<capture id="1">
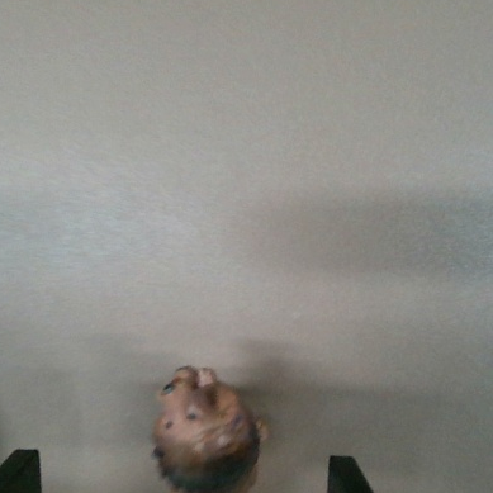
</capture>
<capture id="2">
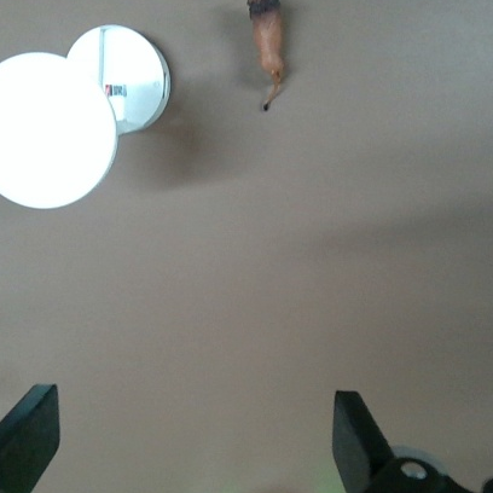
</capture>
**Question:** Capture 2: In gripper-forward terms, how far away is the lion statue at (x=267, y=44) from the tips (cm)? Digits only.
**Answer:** 34.5

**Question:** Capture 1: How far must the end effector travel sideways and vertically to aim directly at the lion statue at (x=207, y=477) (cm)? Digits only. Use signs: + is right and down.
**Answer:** [+0.8, -1.1]

